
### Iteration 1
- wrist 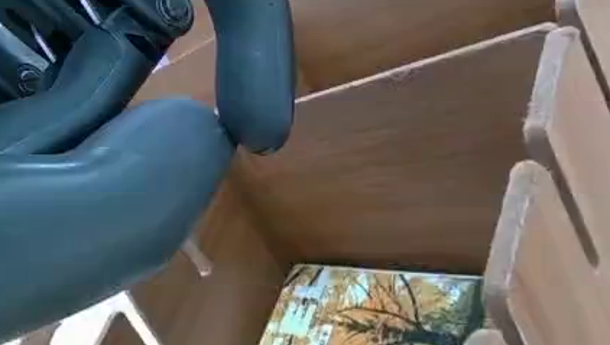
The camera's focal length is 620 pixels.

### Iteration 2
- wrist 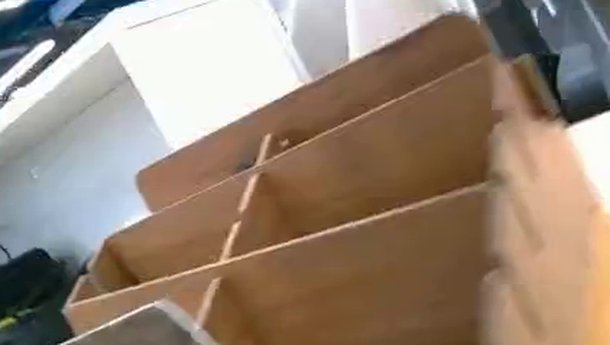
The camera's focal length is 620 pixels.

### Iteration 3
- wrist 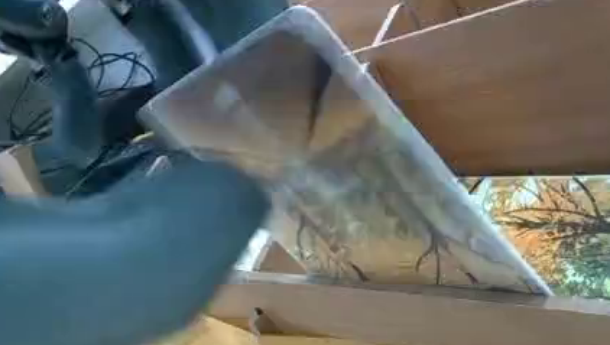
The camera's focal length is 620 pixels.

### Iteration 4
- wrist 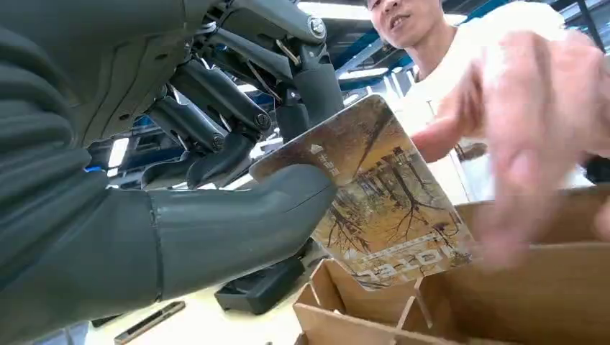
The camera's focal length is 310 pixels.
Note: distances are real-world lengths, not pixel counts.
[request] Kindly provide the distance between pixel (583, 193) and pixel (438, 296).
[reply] About 9.2 cm apart.
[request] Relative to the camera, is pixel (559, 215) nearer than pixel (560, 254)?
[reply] no
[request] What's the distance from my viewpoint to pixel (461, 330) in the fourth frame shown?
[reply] It's 18.8 cm away.
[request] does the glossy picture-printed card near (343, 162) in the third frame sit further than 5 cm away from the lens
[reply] yes
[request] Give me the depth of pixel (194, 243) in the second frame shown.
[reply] Close to 26.6 cm.
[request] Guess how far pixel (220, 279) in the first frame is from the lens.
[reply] 16.5 cm from the camera.
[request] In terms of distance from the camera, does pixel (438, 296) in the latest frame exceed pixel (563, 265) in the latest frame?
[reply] yes
